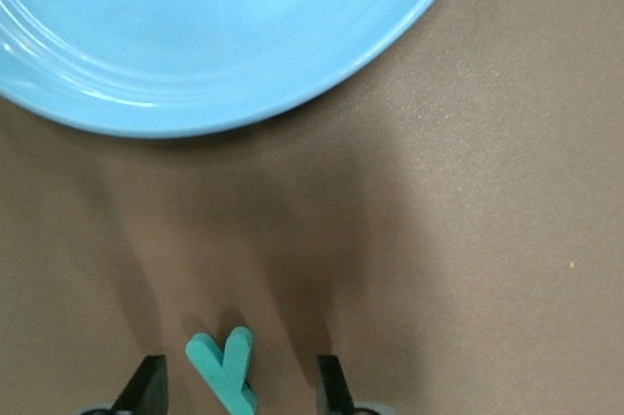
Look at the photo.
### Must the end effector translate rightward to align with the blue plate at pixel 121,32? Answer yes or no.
no

